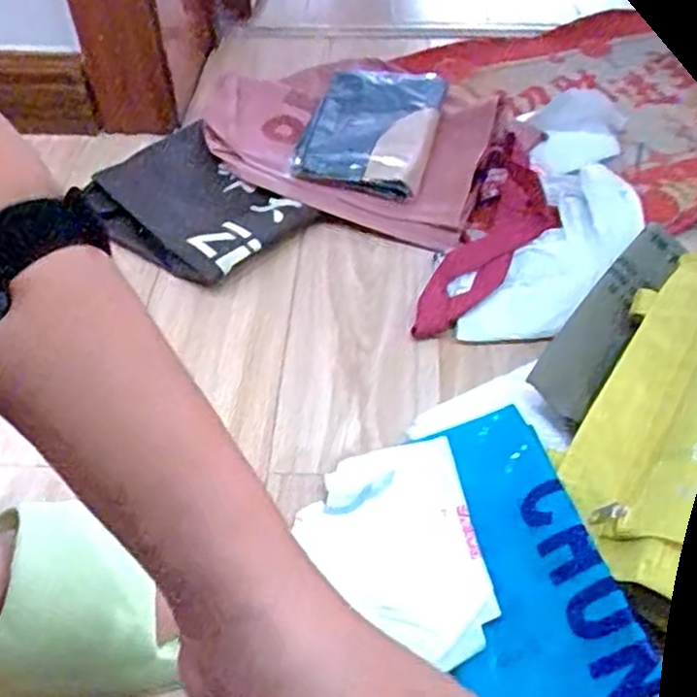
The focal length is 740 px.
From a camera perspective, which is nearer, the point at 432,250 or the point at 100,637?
the point at 100,637

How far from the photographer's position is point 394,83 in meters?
0.764

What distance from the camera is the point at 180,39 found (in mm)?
972

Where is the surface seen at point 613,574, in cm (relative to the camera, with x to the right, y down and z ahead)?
(14.4, 12.3, 40.6)

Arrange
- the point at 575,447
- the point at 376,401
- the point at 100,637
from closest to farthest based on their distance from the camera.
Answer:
the point at 100,637 < the point at 575,447 < the point at 376,401

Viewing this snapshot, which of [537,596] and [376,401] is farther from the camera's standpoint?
[376,401]

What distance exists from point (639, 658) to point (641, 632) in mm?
13

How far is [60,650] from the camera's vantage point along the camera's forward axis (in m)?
0.396

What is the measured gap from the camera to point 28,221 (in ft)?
0.815

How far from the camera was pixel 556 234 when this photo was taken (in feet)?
2.119

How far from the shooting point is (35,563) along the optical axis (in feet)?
1.330

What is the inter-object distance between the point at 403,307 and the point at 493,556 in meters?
0.247

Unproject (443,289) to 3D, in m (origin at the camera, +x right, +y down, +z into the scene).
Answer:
(0.081, -0.050, 0.637)

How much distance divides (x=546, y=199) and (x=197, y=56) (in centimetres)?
52.4

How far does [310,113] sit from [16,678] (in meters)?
0.575

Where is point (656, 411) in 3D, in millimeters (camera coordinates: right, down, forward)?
(194, 39, 469)

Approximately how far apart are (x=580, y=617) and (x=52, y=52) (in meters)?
0.729

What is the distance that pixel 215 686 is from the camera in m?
0.212

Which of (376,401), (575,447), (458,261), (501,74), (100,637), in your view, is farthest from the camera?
(501,74)

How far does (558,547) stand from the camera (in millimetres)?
427

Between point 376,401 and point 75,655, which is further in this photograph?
point 376,401

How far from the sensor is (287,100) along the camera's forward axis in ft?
2.620

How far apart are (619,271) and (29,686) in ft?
1.640
